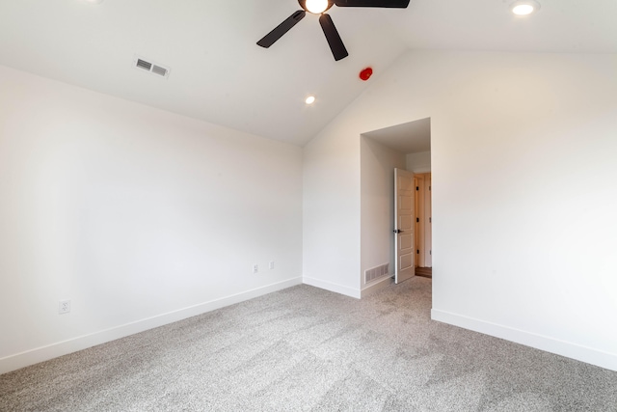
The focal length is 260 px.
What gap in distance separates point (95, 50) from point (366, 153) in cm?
327

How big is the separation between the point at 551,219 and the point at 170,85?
3980 millimetres

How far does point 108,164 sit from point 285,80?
2.13 m

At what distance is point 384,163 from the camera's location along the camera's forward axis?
4.41 metres

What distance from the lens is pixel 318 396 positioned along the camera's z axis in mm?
1812

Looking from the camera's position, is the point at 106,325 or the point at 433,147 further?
the point at 433,147

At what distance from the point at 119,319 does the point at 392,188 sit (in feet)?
13.9

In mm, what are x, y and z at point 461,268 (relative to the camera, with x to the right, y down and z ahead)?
(1726, 708, 2916)

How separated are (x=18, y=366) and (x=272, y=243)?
2.78 m

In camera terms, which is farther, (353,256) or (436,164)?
(353,256)

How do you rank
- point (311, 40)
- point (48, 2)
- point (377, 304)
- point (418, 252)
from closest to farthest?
point (48, 2) → point (311, 40) → point (377, 304) → point (418, 252)

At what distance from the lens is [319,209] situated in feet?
14.3

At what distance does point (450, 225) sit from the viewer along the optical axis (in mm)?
2990

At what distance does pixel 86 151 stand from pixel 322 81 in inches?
107

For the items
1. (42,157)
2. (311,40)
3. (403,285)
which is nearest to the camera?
(42,157)

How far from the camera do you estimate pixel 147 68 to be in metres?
2.48

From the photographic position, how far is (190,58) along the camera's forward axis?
253cm

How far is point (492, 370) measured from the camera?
2.11 metres

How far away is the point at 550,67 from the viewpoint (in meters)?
2.42

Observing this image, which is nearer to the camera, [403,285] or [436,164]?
[436,164]

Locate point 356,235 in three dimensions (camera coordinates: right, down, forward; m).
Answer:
(0.71, 0.45, 3.86)

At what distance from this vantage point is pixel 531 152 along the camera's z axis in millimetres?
2496

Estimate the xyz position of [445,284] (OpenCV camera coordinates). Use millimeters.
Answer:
(1605, 912, 3016)
